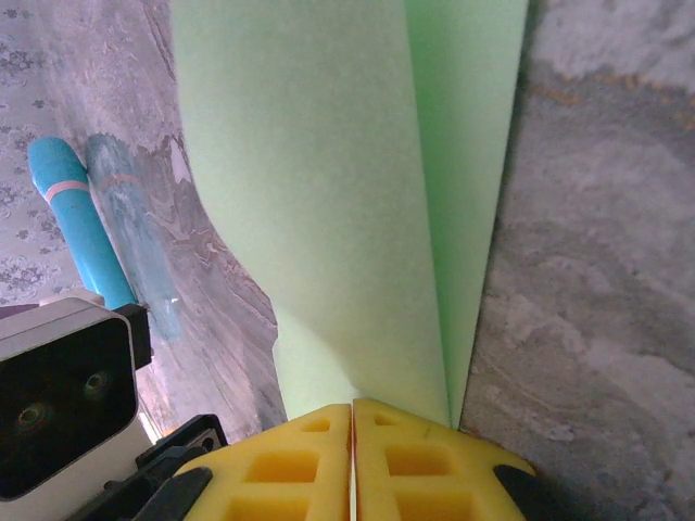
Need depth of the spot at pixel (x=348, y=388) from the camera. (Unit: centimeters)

Approximately 9.6 centimeters

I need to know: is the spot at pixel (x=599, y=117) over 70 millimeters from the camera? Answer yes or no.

No

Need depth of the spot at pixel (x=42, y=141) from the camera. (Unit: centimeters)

Approximately 40.2 centimeters

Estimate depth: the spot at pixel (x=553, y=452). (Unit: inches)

Approximately 2.4 inches

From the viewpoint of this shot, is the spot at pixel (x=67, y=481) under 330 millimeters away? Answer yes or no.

Yes

